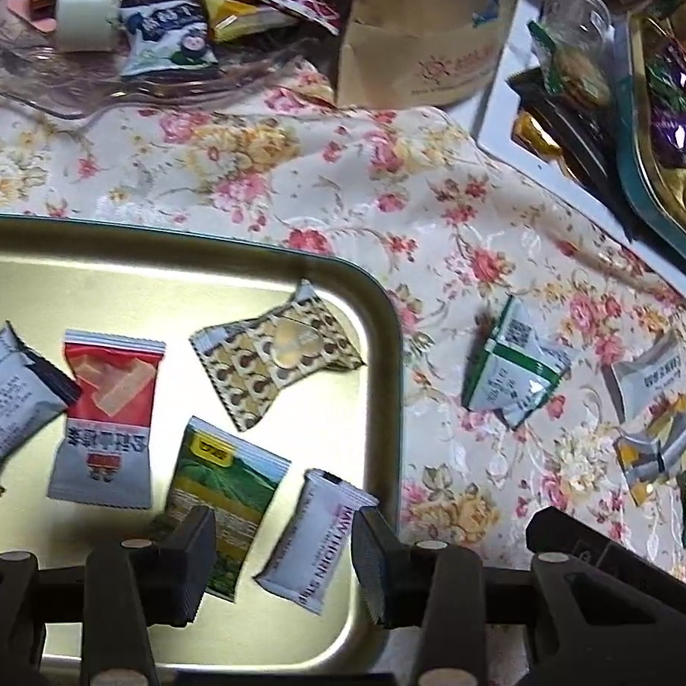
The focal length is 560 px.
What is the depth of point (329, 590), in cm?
25.8
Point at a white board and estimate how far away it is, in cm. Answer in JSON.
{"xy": [506, 116], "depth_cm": 30.9}
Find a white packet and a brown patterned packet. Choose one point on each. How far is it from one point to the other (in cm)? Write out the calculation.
White packet: at (317, 545), depth ~ 24.9 cm
Brown patterned packet: at (280, 358), depth ~ 25.3 cm
Offset across the image ~ 8.7 cm
Depth offset = 25.3 - 24.9 = 0.4 cm
Distance = sqrt(offset across the image**2 + depth offset**2) = sqrt(8.7**2 + 0.4**2) = 8.7 cm
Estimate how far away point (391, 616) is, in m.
0.102
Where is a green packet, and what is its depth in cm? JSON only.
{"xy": [228, 492], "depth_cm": 24.6}
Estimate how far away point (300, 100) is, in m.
0.287
